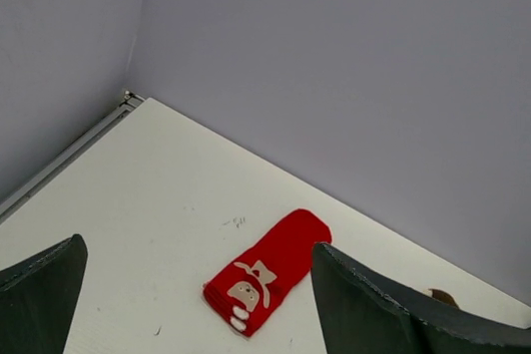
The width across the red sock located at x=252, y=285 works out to 3.0 in.
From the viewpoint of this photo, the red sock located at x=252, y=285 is 20.1 in away.
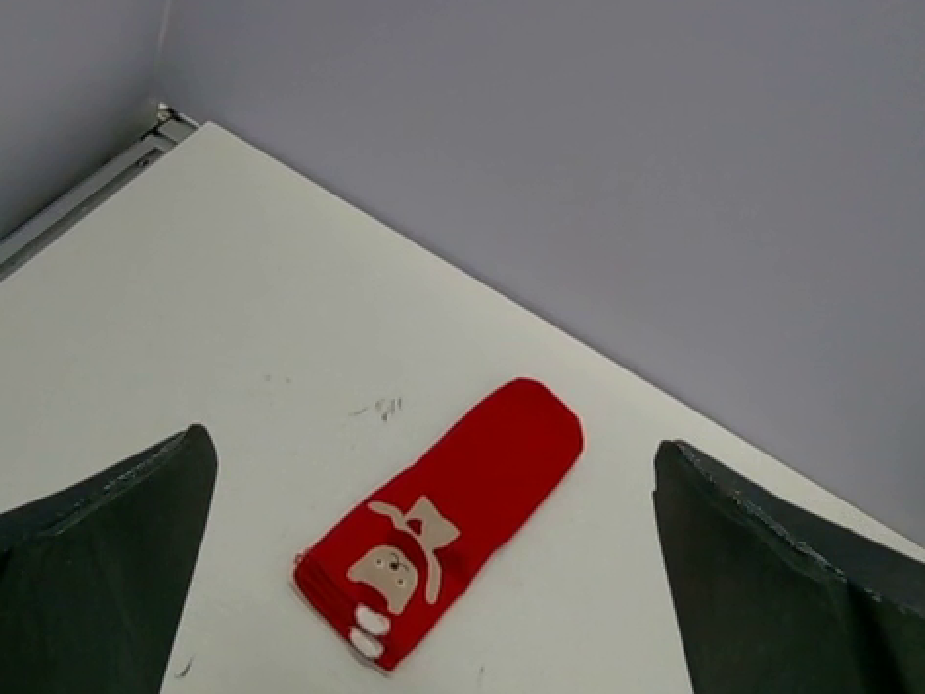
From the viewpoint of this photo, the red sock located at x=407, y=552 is 18.5 in away.
